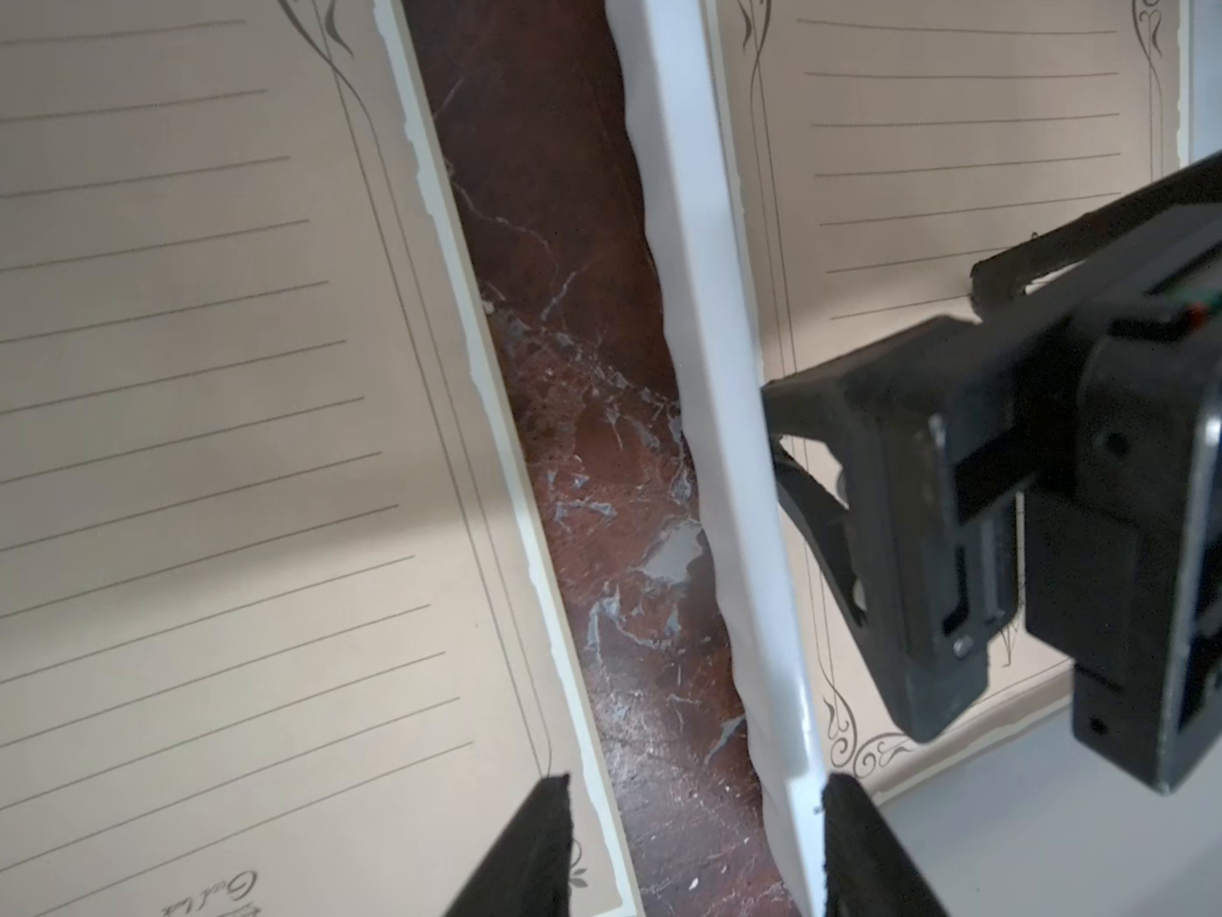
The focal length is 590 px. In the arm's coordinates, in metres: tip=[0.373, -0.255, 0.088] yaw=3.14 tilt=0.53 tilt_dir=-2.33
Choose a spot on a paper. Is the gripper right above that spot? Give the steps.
Paper: at (224, 691)
Where the gripper would land: (598, 643)
Offset right in the image ≈ -0.085 m
Offset up in the image ≈ 0.001 m
Image right, in the arm's axes = (cos(yaw), sin(yaw)) = (cos(3.14), sin(3.14)) = (-1.000, 0.002)
Image up, in the arm's axes = (-sin(yaw), cos(yaw)) = (-0.002, -1.000)
Move = offset right * image right + offset up * image up = -0.085 * (-1.000, 0.002) + 0.001 * (-0.002, -1.000) = (0.085, -0.001) m
New position = tip + move = (0.373, -0.255) + (0.085, -0.001) = (0.458, -0.256) m
Distance to move = sqrt(0.085^2 + (-0.001)^2) = 0.085 m
Lined up (within 0.02 m)? 0.085 >= 0.02, so no
